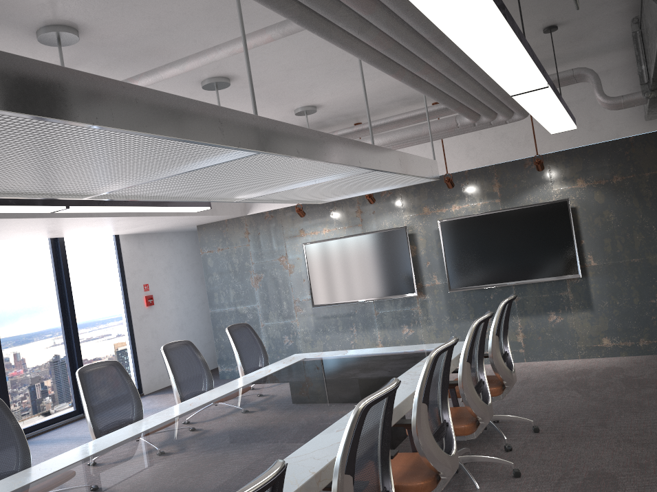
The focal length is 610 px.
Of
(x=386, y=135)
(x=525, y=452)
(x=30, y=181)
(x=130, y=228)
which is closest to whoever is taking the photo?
(x=30, y=181)

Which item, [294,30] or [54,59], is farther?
[54,59]

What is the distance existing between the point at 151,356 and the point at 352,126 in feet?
16.9

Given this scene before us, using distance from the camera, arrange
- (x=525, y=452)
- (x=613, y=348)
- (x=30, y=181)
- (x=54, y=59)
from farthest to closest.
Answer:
(x=613, y=348) > (x=525, y=452) > (x=54, y=59) > (x=30, y=181)

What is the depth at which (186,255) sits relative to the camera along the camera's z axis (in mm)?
10898

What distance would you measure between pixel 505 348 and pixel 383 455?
283cm

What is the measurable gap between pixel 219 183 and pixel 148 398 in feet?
19.7

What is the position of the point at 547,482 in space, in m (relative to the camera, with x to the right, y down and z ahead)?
(1.46, 1.57, 4.06)

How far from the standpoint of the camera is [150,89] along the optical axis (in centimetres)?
246

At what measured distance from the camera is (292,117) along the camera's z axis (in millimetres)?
6994

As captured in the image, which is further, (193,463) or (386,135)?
(386,135)

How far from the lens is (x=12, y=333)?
7.79 m

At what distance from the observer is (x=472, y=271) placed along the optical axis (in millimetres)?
7858

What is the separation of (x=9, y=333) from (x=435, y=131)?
19.2 feet

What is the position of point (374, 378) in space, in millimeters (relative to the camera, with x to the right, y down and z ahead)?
(344, 995, 4556)

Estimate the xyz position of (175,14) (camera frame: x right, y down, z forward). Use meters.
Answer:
(-0.96, -1.45, 3.82)

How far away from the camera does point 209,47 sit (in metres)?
4.45

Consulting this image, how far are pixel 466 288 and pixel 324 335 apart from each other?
2279mm

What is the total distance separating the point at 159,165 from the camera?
321cm

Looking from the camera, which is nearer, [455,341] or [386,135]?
[455,341]

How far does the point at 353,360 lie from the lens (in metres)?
5.49

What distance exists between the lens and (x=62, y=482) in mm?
3162

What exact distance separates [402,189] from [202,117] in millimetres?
5815
